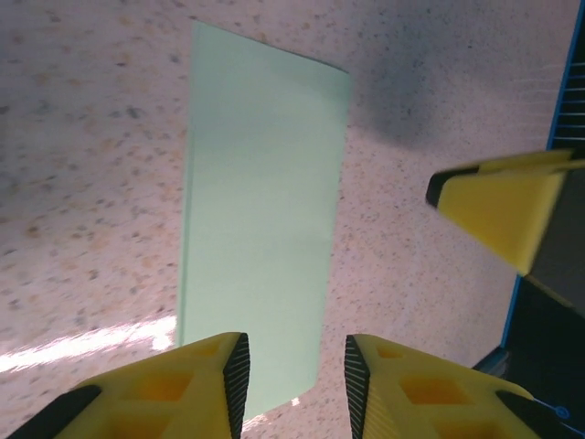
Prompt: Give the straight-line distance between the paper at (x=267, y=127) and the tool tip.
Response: 110 millimeters

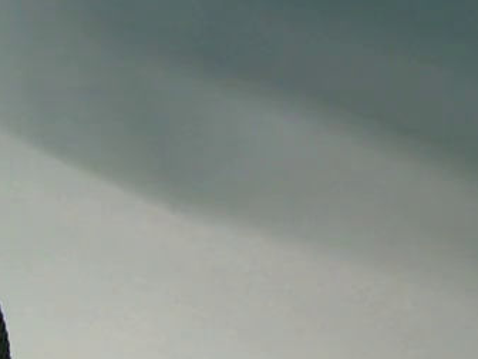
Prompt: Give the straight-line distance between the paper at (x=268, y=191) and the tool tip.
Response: 23 millimeters

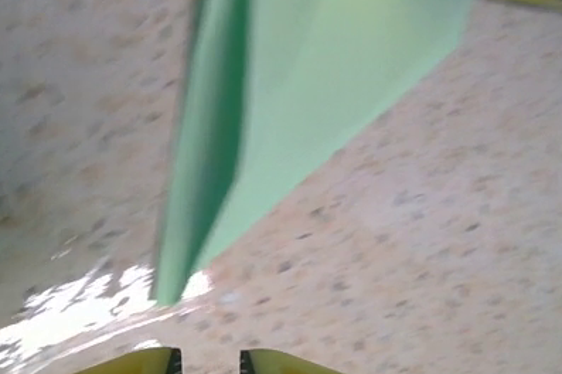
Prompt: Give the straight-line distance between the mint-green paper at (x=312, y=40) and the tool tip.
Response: 90 millimeters

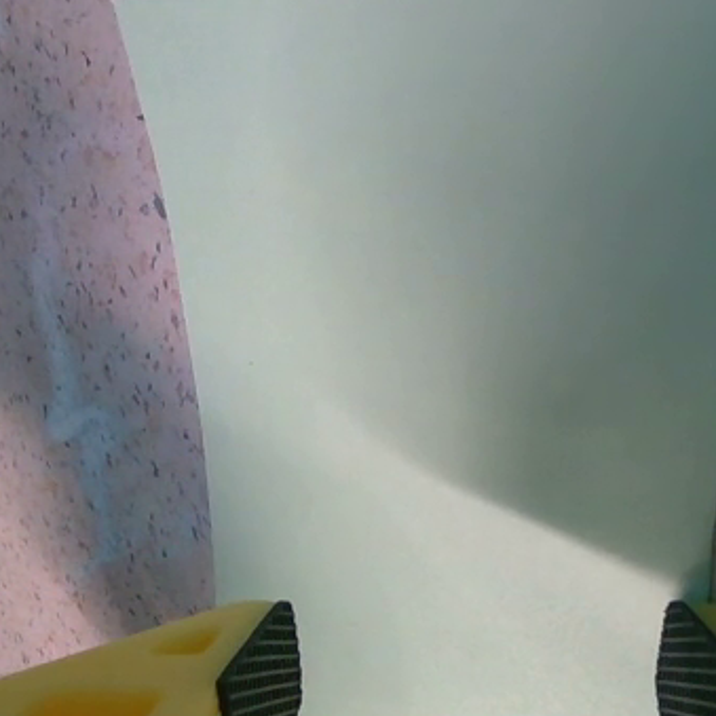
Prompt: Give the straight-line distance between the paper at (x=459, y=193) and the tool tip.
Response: 52 millimeters

